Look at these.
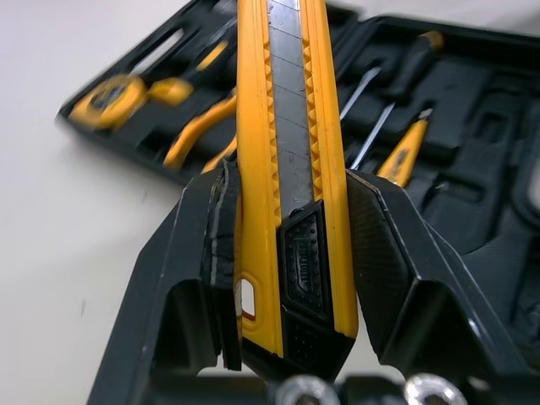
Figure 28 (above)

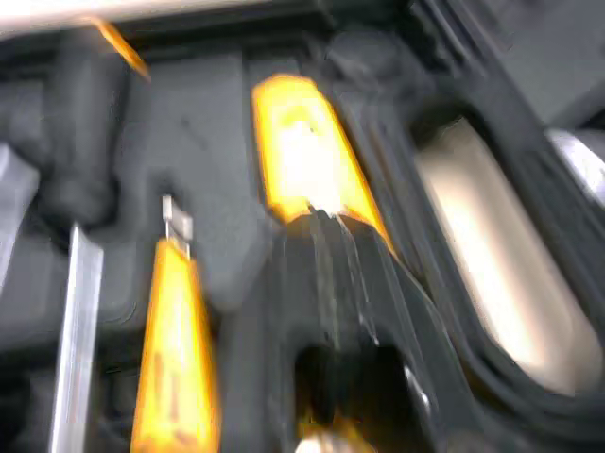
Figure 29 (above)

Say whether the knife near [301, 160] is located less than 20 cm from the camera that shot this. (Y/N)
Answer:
Y.
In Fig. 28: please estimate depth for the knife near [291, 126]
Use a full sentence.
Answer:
By my estimate, the knife near [291, 126] is 9.2 cm from the camera.
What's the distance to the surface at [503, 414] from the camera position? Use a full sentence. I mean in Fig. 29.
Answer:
From the lens, the surface at [503, 414] is about 6.6 cm away.
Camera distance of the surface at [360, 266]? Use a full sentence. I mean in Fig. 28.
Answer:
The distance between the lens and the surface at [360, 266] is 7.4 cm.
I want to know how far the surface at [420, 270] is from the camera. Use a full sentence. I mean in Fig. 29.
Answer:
The estimated depth of the surface at [420, 270] from the camera is 8.6 cm.
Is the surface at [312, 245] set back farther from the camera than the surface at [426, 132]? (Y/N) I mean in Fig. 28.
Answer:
N.
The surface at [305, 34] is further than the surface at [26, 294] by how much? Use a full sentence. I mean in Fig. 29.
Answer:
From the camera, the surface at [305, 34] is more distant than the surface at [26, 294] by 4.2 cm.
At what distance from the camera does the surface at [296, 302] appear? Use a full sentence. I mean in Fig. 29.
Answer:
The camera's distance to the surface at [296, 302] comes out to 5.9 cm.
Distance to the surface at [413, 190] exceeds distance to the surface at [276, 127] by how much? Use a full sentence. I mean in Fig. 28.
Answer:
The depth of the surface at [413, 190] exceeds that of the surface at [276, 127] by 11.6 cm.
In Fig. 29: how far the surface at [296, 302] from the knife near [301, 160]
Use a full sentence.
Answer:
The Euclidean distance from the surface at [296, 302] to the knife near [301, 160] measures 4.9 cm.
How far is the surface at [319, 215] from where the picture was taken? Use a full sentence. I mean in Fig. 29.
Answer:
In camera coordinates, the surface at [319, 215] has a depth of 6.9 cm.
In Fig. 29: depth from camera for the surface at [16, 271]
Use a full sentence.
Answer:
By my estimate, the surface at [16, 271] is 9.7 cm from the camera.
